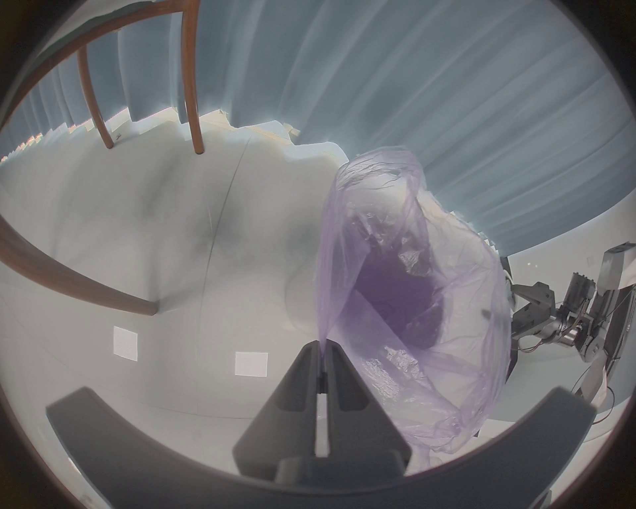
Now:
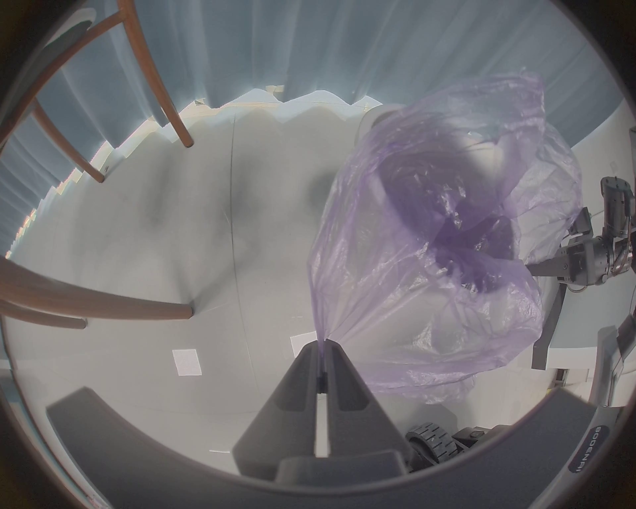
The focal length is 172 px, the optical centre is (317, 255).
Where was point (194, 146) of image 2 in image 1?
[203, 155]
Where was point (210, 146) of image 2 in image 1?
[217, 161]
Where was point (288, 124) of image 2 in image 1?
[292, 164]
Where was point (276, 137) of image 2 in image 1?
[277, 174]
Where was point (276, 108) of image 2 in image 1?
[287, 146]
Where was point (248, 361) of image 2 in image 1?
[194, 368]
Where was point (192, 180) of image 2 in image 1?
[191, 188]
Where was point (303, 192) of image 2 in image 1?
[283, 235]
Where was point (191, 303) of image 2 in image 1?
[157, 302]
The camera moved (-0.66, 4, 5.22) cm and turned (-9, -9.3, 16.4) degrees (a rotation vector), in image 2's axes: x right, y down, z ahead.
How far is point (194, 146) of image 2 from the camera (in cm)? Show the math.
Match in image 1: (203, 155)
Lens distortion: too large to triangulate
Depth: about 35.8 cm
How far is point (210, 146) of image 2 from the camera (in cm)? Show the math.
Match in image 1: (217, 161)
Lens distortion: too large to triangulate
Depth: about 36.6 cm
